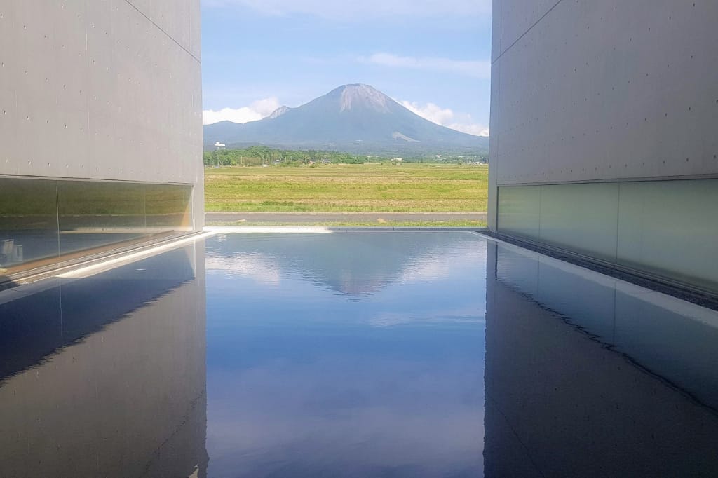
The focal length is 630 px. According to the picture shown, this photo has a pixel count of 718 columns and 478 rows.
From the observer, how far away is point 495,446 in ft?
11.2

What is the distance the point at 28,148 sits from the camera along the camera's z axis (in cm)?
852

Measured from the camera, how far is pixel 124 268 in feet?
33.9

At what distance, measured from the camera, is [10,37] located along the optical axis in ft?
26.5

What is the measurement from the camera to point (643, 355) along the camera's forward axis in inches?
204

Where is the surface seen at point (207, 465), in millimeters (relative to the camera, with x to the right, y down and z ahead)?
(-760, 1137, 3158)

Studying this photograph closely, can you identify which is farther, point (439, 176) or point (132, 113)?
point (439, 176)

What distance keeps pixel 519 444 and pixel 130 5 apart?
12.3 m

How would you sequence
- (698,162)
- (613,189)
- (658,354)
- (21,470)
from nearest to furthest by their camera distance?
(21,470) → (658,354) → (698,162) → (613,189)

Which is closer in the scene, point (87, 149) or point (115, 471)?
point (115, 471)

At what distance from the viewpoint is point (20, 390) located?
13.9ft

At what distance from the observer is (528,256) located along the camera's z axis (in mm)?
12156

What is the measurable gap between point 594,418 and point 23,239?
8.35m

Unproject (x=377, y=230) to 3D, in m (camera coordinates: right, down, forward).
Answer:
(0.54, -0.26, 18.34)

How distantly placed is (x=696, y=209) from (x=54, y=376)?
7.40 m

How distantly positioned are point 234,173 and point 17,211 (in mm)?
50871

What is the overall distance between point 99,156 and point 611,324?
343 inches

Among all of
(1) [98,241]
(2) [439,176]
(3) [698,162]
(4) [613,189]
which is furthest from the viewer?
(2) [439,176]

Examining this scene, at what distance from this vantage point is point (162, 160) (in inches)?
581

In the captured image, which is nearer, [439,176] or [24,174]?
[24,174]

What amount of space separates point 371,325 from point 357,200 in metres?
33.3

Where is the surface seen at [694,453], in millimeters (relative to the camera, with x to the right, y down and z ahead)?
(1774, 1133, 3322)

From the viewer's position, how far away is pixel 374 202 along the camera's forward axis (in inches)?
1517
